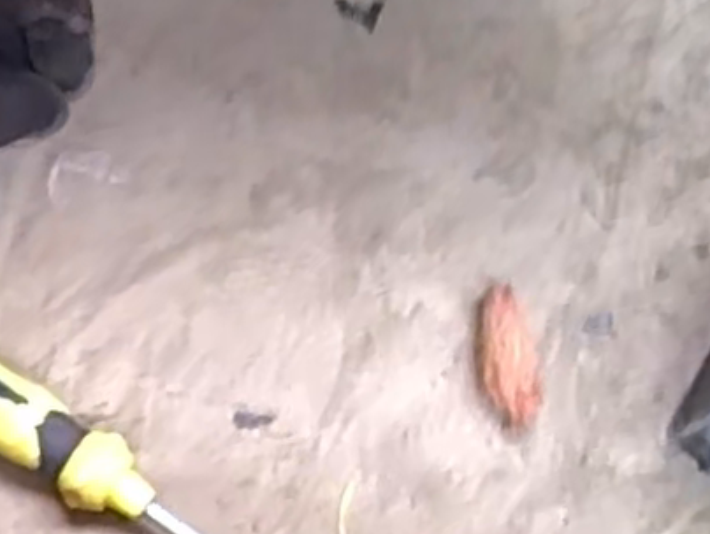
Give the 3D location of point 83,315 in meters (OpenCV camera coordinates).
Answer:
(-0.099, 0.018, 0.430)

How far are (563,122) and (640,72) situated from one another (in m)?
0.035

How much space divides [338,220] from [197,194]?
2.10 inches

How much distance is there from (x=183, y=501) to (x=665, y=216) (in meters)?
0.204

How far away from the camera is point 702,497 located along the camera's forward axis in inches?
16.67

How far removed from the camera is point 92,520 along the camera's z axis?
41.1cm

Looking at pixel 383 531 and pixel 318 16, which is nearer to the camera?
pixel 383 531

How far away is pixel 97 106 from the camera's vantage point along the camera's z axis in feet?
1.475

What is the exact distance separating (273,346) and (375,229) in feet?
0.189

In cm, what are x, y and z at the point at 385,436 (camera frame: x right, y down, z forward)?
(1.1, 6.0, 42.2)

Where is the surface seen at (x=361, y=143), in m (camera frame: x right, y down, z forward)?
(0.002, -0.046, 0.450)

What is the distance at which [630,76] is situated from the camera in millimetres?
465

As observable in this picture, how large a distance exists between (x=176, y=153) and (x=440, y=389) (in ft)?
0.430

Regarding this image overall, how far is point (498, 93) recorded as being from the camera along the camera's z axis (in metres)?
0.463

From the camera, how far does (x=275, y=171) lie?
0.445 meters

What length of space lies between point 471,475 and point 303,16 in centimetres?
18.7

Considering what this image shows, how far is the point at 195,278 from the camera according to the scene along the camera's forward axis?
435 mm

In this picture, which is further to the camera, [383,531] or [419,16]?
[419,16]

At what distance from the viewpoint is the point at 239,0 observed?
46.6 cm

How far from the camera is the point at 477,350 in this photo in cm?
42.5
